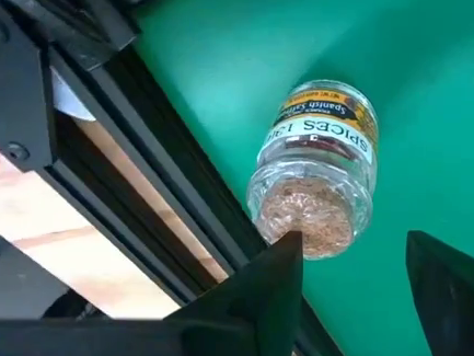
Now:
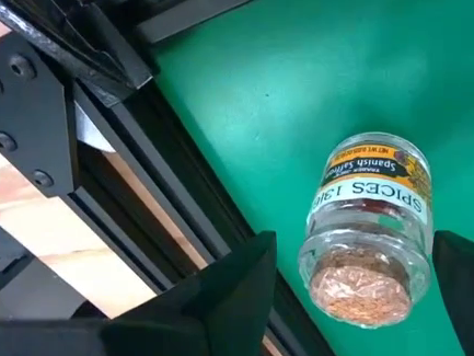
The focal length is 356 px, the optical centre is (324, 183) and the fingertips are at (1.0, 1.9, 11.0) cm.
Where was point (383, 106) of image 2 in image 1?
[340, 59]
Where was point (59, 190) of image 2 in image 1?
[36, 163]
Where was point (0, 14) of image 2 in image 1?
out of view
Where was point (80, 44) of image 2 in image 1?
[59, 1]
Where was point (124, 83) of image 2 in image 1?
[105, 44]
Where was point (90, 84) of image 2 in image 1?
[68, 46]
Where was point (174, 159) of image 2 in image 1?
[156, 125]
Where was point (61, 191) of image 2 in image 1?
[38, 164]
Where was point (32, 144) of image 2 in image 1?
[5, 114]
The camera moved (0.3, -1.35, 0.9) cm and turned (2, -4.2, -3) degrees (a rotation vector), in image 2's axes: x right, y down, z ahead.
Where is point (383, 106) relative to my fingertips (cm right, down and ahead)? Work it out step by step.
Match in image 1: (340, 59)
Lens distortion: small
With the camera's turn undone = (340, 59) rotated by (-2, 4.2, 3) degrees = (372, 74)
Shift in y = 74 - 106 = -32 px
Pixels from centre = 74 - 183 = -109 px
Depth = (focal length * move down - pixels from centre * move ahead) / shift = (356 * (-1.35) - (-109) * 0.9) / (-32) = (-480.6 - (-98.1)) / (-32) = -382.5 / (-32) = 12.0 cm
Right of the camera = (x - centre x) * depth / focal length = (383 - 324) * 12.0 / 356 = 2.0 cm
Down from the camera = (y - centre y) * depth / focal length = (106 - 183) * 12.0 / 356 = -2.6 cm
From the fingertips = (right, down, depth) - fingertips = (2.0, -2.6, 12.0) - (1.0, 1.9, 11.0) = (1.0, -4.5, 1.0) cm
Between the fingers? no
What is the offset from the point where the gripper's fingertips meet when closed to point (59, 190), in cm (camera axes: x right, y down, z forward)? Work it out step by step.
Match in image 1: (36, 163)
Lens distortion: small
With the camera's turn undone = (36, 163) rotated by (-2, 4.2, 3) degrees = (78, 163)
Shift in y = 163 - 190 = -27 px
Pixels from centre = 163 - 183 = -20 px
Depth = (focal length * move down - pixels from centre * move ahead) / shift = (356 * (-1.35) - (-20) * 0.9) / (-27) = (-480.6 - (-18)) / (-27) = -462.6 / (-27) = 17.1 cm
Right of the camera ~ -12.9 cm
Down from the camera ~ 0.3 cm
From the fingertips = (right, down, depth) - fingertips = (-12.9, 0.3, 17.1) - (1.0, 1.9, 11.0) = (-13.9, -1.6, 6.1) cm
Between the fingers? no
